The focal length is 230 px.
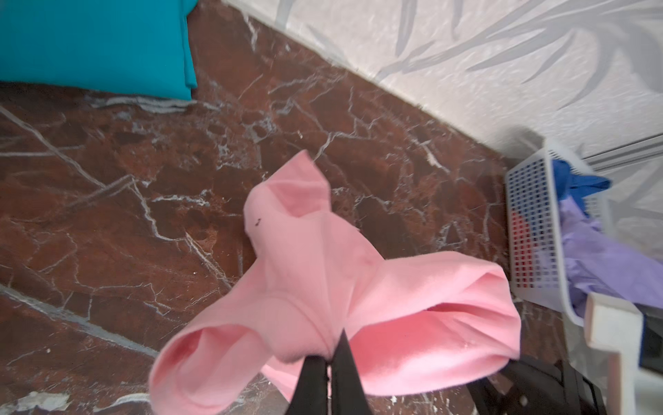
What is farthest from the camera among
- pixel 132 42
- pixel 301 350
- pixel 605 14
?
pixel 605 14

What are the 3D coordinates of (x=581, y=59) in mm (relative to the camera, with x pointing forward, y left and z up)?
(396, -429, 235)

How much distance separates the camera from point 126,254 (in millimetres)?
234

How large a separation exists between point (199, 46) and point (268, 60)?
92 millimetres

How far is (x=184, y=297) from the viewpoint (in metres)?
0.247

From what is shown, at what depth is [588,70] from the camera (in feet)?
1.352

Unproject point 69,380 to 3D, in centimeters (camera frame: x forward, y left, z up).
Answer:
(20.0, 22.5, -14.0)

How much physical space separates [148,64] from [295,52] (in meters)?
0.210

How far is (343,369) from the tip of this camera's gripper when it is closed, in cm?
2.5

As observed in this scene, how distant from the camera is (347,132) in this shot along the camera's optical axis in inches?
15.45

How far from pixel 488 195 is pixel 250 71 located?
1.778ft

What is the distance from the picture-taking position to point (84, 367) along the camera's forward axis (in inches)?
8.08

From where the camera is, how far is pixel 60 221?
21.9cm

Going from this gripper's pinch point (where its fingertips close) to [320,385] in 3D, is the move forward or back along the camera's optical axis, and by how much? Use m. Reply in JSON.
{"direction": "back", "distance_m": 0.029}

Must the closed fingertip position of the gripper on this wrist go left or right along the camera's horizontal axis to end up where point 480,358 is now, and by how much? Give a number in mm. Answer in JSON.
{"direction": "right", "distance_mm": 119}

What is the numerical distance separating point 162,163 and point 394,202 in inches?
13.23

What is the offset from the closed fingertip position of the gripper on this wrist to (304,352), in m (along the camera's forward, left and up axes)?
(-0.016, 0.008, 0.005)

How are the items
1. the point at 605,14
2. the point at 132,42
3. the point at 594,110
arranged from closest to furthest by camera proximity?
the point at 132,42 → the point at 605,14 → the point at 594,110

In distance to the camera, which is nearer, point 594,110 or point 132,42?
point 132,42

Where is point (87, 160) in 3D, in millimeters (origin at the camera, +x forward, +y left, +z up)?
(236, 248, 44)

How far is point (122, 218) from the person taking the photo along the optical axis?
239 mm

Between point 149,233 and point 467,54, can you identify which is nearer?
point 149,233

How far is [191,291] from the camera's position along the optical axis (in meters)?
0.251

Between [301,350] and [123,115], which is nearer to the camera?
[301,350]

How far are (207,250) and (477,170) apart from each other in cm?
56.4

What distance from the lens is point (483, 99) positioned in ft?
1.618

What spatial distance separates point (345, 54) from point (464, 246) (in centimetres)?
41.7
